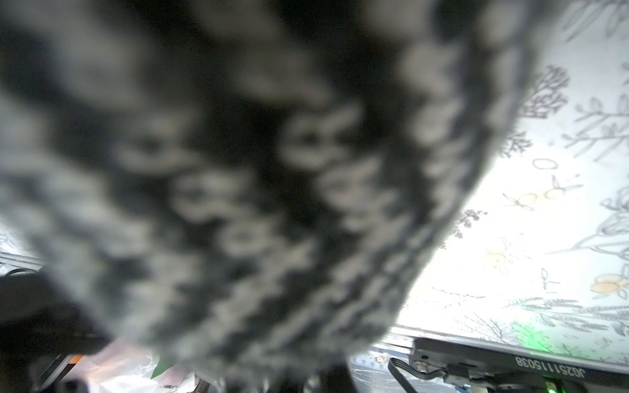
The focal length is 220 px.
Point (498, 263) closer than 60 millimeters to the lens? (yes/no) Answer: No
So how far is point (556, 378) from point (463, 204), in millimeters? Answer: 207
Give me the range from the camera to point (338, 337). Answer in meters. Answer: 0.063
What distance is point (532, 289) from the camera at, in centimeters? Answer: 13.6
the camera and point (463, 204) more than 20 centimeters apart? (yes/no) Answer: No
